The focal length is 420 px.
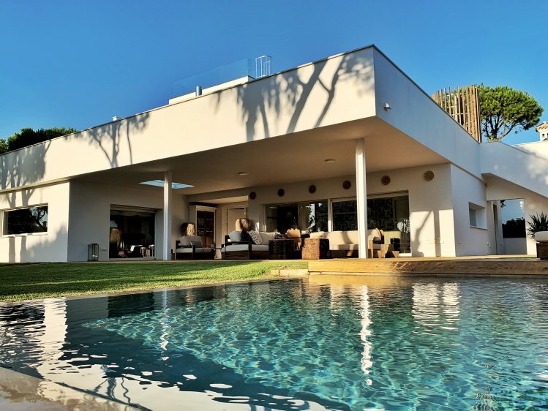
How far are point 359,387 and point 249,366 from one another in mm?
504

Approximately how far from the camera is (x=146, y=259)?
17136 mm

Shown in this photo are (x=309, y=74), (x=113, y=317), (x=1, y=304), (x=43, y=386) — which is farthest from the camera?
(x=309, y=74)

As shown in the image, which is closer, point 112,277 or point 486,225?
point 112,277

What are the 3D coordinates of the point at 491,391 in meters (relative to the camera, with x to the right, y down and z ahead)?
(0.75, 0.64, 1.45)

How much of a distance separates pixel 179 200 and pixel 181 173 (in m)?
4.77

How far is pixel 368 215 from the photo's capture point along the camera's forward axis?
1394cm

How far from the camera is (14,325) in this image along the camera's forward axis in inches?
106

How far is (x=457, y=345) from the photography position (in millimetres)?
2059

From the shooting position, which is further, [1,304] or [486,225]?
[486,225]

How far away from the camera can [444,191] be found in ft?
39.8

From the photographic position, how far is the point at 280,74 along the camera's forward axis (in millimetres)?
9328

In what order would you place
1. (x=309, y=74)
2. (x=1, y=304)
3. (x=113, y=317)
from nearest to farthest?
(x=113, y=317)
(x=1, y=304)
(x=309, y=74)

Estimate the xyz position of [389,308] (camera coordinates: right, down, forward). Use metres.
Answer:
(0.90, 0.80, 3.29)

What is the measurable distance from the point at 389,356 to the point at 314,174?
40.3 ft

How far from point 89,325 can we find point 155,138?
955cm

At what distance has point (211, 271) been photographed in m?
7.76

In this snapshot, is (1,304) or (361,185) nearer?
(1,304)

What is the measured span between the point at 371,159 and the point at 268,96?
3.71 metres

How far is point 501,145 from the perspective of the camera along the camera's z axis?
571 inches

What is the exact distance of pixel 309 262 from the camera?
23.9 ft

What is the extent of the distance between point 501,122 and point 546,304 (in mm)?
29486

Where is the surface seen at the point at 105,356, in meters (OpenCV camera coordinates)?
(-0.77, 0.69, 1.92)
